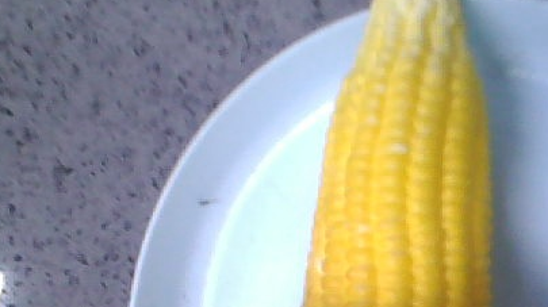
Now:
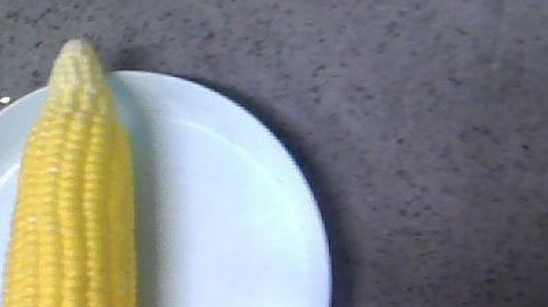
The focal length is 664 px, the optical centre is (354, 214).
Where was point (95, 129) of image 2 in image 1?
[455, 84]
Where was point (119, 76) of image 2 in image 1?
[470, 1]
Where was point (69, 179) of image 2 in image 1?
[421, 166]
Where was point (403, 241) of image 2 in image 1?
out of view
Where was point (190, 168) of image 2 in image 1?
out of view
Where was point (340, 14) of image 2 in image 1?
out of view
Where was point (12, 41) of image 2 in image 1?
out of view
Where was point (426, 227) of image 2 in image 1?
out of view
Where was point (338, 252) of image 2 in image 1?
out of view
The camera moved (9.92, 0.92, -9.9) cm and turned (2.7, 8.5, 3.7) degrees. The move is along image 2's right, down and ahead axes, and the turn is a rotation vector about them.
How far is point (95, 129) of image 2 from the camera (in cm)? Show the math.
Same point in image 1: (455, 84)
Lens distortion: small
With the camera's turn undone = (455, 84) rotated by (-2.7, -8.5, -3.7) degrees = (348, 114)
Disparity in x = 348 - 95 = 253 px
Pixels from centre = 348 - 354 = -6 px
Depth = (focal length * move right - pixels from centre * move ahead) / disparity = (664 * 9.92 - (-6) * (-9.9)) / 253 = (6586.88 - 59.4) / 253 = 6527.48 / 253 = 25.8 cm
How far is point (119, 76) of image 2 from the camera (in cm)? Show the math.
Same point in image 1: (470, 1)
Lens distortion: small
With the camera's turn undone = (470, 1) rotated by (-2.7, -8.5, -3.7) degrees = (357, 34)
Disparity in x = 357 - 119 = 238 px
Pixels from centre = 357 - 354 = 3 px
Depth = (focal length * move right - pixels from centre * move ahead) / disparity = (664 * 9.92 - 3 * (-9.9)) / 238 = (6586.88 - (-29.7)) / 238 = 6616.58 / 238 = 27.8 cm
